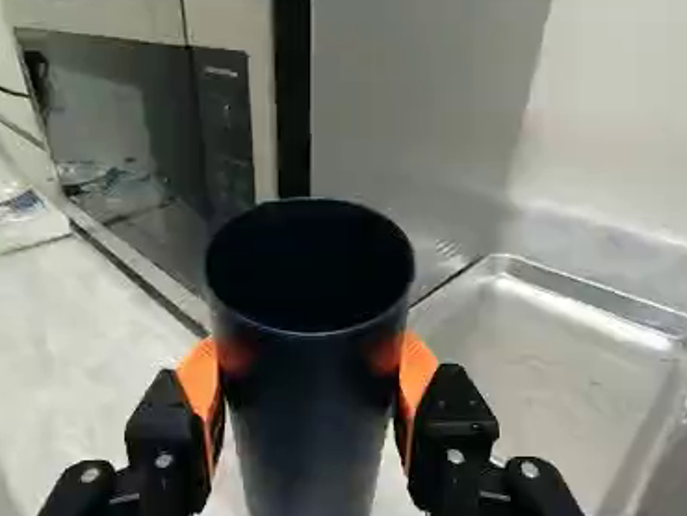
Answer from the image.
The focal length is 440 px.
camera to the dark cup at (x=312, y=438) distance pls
15.2 centimeters
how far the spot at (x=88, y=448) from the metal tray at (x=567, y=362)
45.3 centimeters
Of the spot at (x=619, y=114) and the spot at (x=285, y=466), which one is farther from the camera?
the spot at (x=619, y=114)
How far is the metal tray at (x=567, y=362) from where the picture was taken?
46.4 centimeters
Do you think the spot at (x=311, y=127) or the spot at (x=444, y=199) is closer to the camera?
the spot at (x=311, y=127)
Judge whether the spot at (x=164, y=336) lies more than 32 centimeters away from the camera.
yes
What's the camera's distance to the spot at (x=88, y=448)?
34.1 centimeters
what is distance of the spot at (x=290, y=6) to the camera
23.9 centimeters
